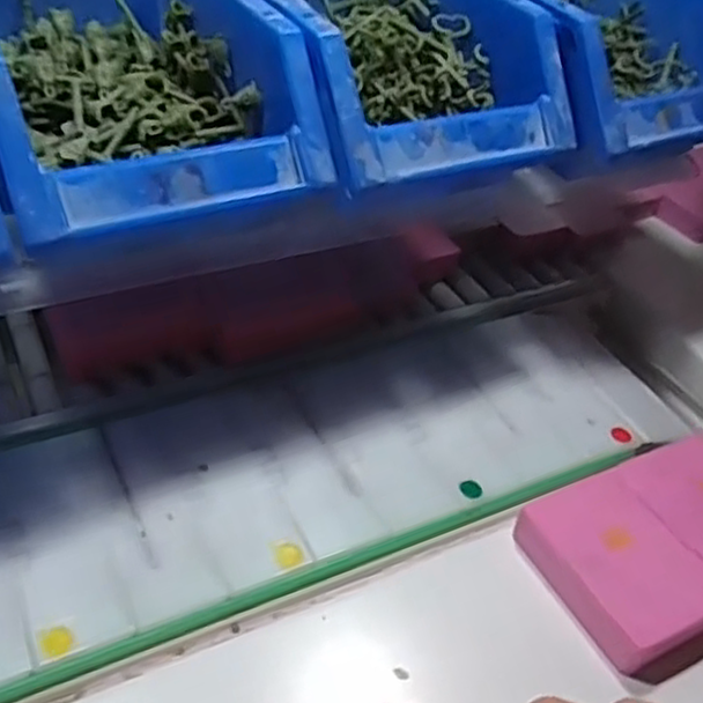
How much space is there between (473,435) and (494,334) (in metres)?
0.085

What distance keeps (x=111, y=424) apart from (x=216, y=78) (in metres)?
0.171

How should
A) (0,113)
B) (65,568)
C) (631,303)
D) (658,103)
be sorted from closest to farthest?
(0,113) < (65,568) < (658,103) < (631,303)

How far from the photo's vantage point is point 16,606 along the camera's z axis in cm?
31.1

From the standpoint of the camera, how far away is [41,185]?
27.1cm

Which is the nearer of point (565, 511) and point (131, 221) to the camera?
point (131, 221)

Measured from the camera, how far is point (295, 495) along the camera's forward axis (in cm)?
36.6

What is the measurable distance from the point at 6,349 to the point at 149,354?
0.253 ft

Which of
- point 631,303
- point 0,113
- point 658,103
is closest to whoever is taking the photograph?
point 0,113

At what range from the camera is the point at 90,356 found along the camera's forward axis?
425 mm

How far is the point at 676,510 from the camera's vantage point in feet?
1.215

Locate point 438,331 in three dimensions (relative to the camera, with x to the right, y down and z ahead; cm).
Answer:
(5.2, -1.2, 47.2)

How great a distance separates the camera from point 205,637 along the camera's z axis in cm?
32.1

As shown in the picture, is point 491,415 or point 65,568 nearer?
point 65,568

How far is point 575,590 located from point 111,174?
25.1 cm

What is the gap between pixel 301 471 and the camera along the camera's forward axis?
37.8cm

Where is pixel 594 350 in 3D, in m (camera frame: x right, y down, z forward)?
(0.148, 0.000, 0.486)

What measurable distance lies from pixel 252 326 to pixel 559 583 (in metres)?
0.205

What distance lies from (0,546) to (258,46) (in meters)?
0.233

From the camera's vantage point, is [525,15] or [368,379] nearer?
[525,15]

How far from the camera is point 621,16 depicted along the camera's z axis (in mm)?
471

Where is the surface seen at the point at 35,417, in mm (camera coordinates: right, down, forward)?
(-156, 33, 395)

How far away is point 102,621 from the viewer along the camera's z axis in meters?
0.311
